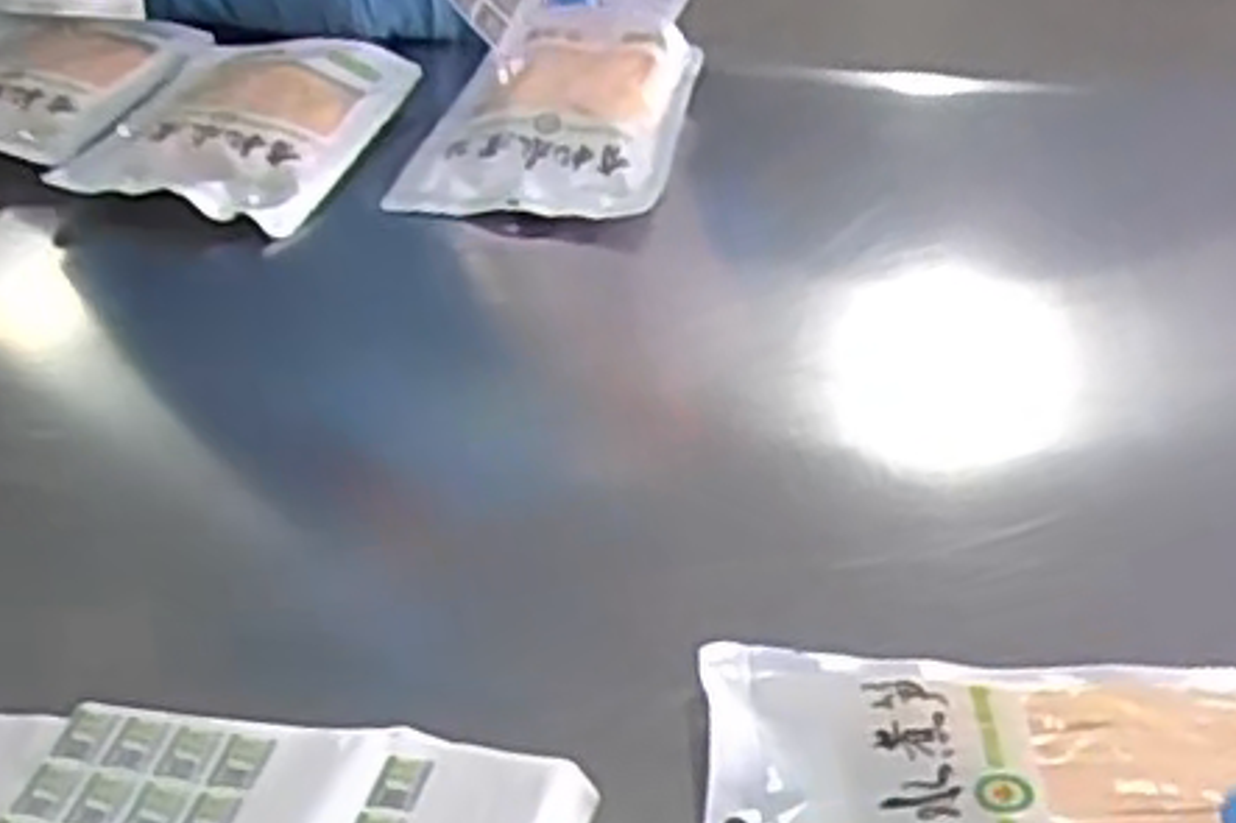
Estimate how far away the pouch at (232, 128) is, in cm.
99.7
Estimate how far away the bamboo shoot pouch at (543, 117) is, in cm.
100.7
